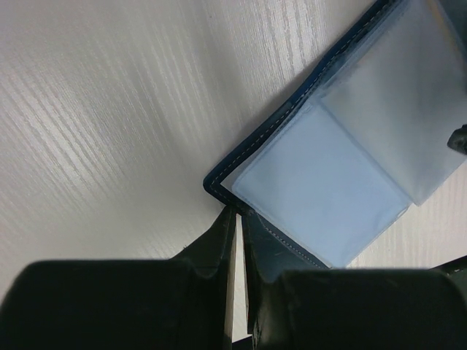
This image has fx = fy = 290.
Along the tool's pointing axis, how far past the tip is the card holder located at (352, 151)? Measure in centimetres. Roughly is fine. 2 centimetres
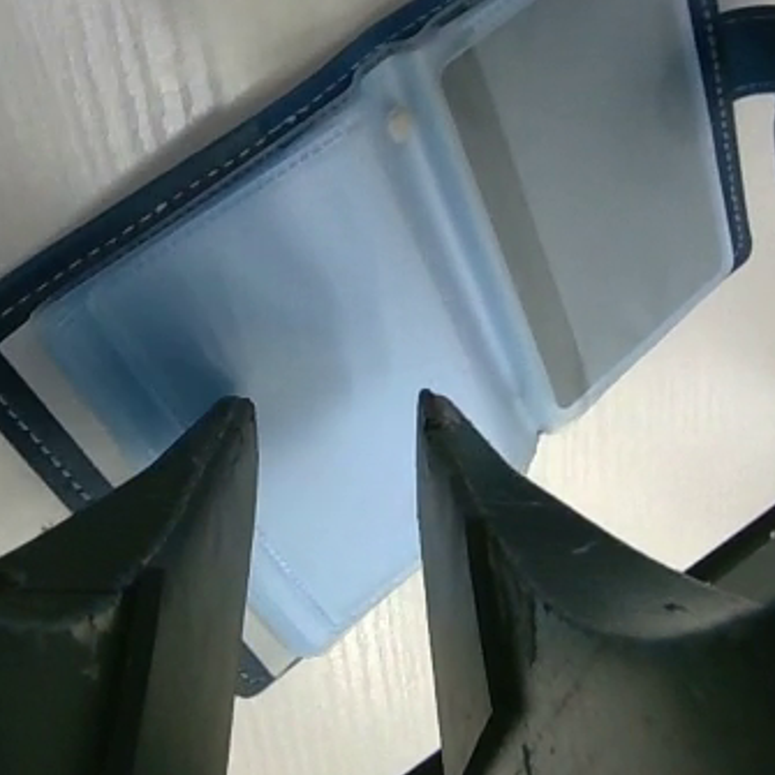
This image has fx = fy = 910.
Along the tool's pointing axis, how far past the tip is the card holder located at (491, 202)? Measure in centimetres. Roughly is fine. 4 centimetres
